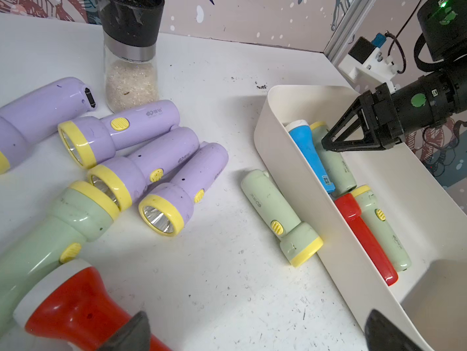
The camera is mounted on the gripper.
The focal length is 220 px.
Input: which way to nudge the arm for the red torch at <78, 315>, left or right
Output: left
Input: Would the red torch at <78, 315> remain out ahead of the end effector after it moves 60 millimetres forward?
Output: no
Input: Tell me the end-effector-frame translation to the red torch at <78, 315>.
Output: left: 118 millimetres, then down: 46 millimetres, then forward: 35 millimetres
